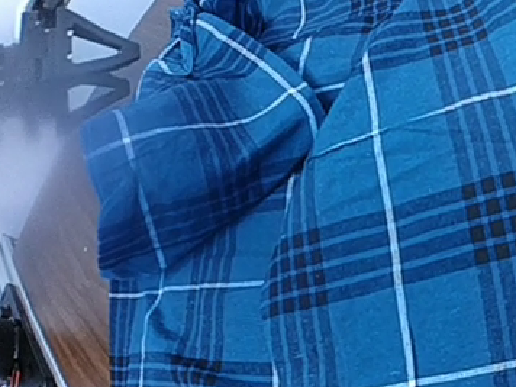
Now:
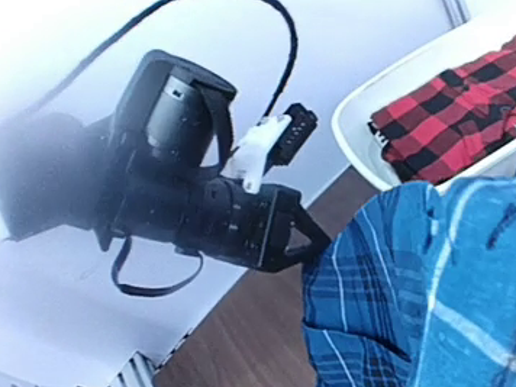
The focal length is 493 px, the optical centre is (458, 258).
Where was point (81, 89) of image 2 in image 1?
out of view
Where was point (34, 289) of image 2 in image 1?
out of view
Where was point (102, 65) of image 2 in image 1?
out of view
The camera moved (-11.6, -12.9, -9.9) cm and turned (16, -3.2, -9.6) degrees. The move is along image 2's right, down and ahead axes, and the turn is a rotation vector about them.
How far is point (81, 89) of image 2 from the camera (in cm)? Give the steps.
In image 1: out of view, so can't triangulate
Estimated depth ≈ 40.7 cm
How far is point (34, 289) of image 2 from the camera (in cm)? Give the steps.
In image 1: out of view, so can't triangulate
Estimated depth ≈ 44.2 cm
